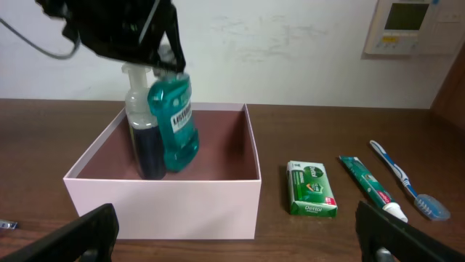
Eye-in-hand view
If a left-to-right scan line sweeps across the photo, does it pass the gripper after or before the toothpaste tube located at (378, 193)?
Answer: before
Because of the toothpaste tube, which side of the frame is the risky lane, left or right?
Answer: right
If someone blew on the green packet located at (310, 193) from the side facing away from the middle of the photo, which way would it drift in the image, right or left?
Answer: left
